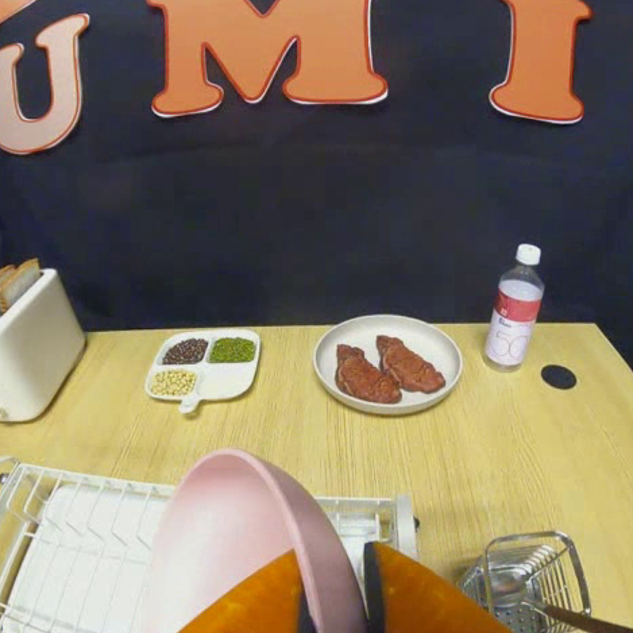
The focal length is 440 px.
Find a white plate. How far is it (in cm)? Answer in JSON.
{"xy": [390, 401], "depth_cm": 52.0}
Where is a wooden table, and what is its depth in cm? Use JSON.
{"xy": [514, 473], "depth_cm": 43.6}
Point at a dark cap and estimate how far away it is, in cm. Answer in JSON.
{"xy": [559, 377], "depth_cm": 56.1}
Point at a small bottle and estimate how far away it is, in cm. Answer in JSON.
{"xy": [514, 307], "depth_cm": 51.5}
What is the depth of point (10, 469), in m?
0.435
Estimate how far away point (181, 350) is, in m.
0.620
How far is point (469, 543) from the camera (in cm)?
37.2
